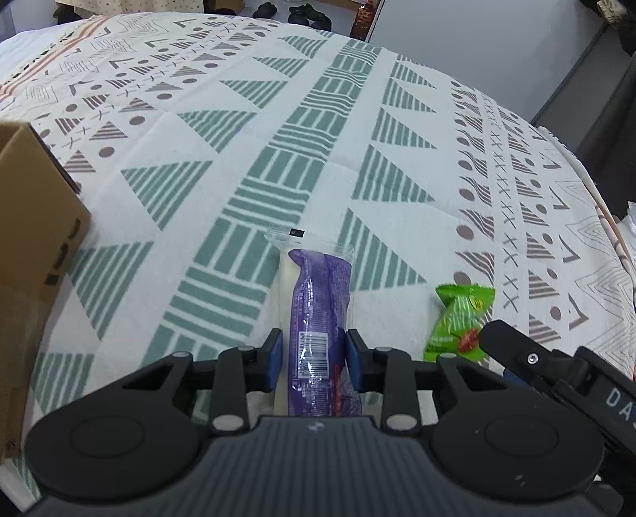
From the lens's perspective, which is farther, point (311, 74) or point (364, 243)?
point (311, 74)

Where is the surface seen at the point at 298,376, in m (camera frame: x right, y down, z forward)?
(-0.007, 0.049, 0.123)

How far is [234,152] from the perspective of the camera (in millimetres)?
220

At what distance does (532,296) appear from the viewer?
21.5cm

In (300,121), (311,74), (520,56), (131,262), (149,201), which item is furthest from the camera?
(520,56)

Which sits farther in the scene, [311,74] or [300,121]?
[311,74]

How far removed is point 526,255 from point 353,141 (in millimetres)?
200

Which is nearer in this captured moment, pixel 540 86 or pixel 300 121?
pixel 300 121

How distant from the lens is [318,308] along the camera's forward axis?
5.50 inches

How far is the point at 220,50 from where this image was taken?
30.9cm

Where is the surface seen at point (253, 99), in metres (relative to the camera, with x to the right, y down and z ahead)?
(-0.063, -0.167, 0.261)

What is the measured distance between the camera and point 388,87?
1.039ft

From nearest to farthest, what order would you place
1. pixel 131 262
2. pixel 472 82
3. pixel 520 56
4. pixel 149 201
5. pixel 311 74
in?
pixel 131 262 → pixel 149 201 → pixel 311 74 → pixel 520 56 → pixel 472 82

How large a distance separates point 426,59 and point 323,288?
1.436m

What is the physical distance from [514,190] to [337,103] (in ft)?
0.728

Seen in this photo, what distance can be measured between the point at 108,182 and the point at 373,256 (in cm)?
21.1

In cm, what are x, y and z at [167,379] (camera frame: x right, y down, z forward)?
(-4.3, 3.4, 7.4)

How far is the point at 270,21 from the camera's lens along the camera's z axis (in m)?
0.378

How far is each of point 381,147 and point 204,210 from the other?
168mm

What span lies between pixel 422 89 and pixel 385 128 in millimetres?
141

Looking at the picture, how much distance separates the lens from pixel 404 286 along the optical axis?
195mm

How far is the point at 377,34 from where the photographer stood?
105.5 cm

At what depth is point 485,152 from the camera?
297mm
